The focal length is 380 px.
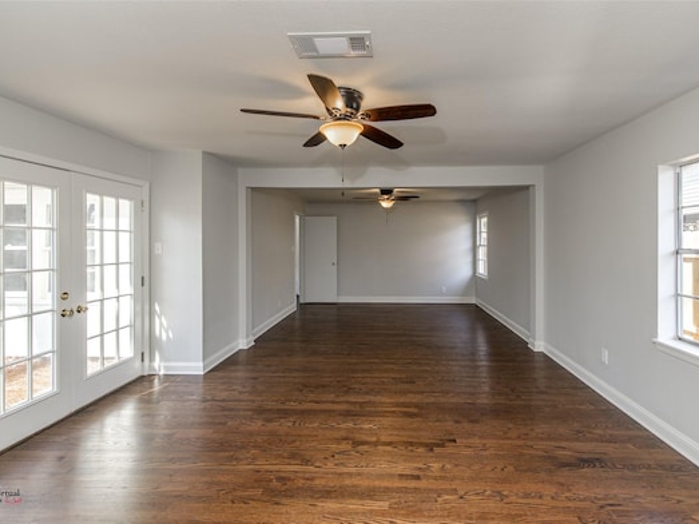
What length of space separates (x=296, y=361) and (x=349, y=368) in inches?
27.7

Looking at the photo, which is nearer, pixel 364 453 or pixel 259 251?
pixel 364 453

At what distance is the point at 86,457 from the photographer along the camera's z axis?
259 centimetres

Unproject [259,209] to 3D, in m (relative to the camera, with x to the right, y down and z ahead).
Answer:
(-1.34, -0.80, 5.86)

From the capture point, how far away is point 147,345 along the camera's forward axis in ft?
13.8

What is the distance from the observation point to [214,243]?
4412 millimetres

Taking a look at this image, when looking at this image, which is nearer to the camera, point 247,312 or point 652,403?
point 652,403

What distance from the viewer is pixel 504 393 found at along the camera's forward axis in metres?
3.44

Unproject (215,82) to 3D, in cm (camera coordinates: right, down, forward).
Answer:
(-80, -108, 235)

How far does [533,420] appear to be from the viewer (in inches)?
114

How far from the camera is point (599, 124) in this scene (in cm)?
300

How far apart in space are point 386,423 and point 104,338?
2.68 meters

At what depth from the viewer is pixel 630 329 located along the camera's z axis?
2.94 metres

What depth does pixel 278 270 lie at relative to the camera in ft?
22.5

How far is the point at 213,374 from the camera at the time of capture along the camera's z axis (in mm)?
4153

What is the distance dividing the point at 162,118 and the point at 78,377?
7.35 ft

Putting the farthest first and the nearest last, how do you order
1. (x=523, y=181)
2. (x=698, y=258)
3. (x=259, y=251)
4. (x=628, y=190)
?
(x=259, y=251)
(x=523, y=181)
(x=628, y=190)
(x=698, y=258)

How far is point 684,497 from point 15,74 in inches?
174

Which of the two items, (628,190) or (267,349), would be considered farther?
(267,349)

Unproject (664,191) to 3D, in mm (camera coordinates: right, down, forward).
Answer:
(2233, -497, 2574)

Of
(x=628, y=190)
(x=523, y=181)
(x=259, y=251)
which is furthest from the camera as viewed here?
(x=259, y=251)

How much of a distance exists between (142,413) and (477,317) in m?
5.56

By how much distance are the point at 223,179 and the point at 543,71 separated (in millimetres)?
3612
